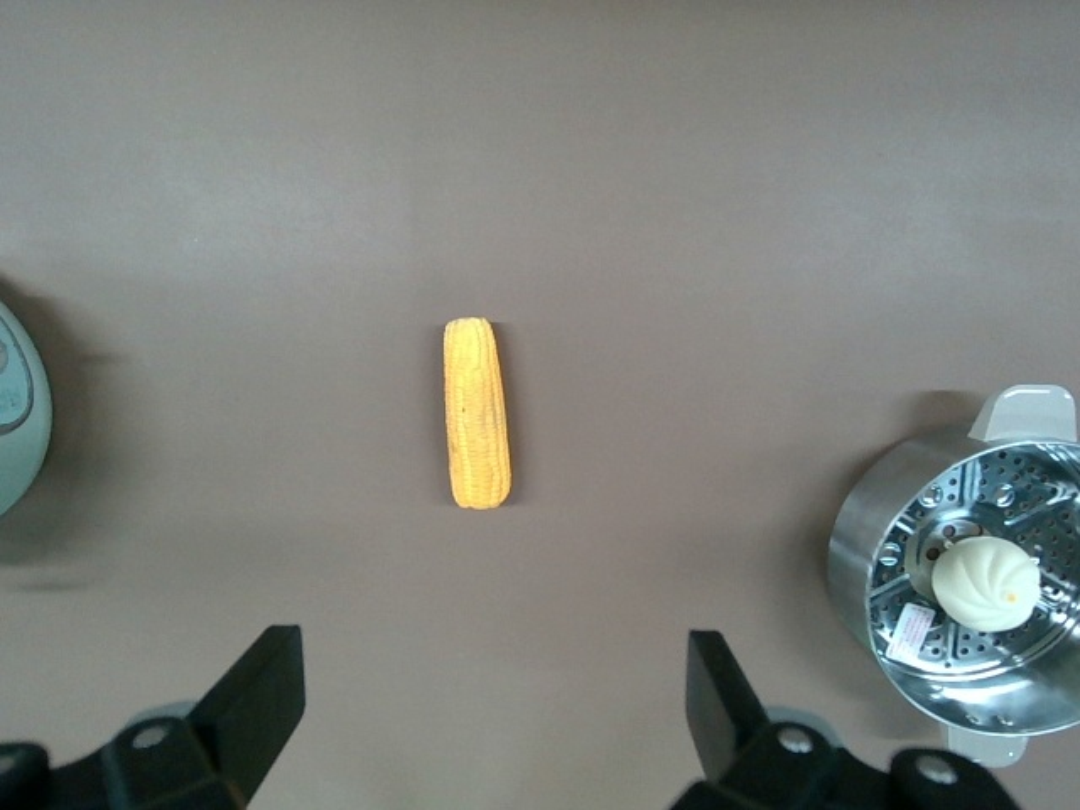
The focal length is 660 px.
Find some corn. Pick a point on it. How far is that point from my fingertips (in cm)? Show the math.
Where the fingertips would meet: at (501, 645), depth ≈ 16.4 cm
Corn: at (478, 442), depth ≈ 51.6 cm
Forward = object depth - fingertip depth = 51.6 - 16.4 = 35.2 cm
Right of the fingertips ≈ -4.1 cm
Down from the fingertips ≈ -3.2 cm
Distance = √(forward² + right² + down²) = √(35.2² + (-4.1)² + (-3.2)²) = 35.6 cm
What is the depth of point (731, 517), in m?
0.567
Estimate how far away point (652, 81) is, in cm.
51.0
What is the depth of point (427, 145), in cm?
52.2
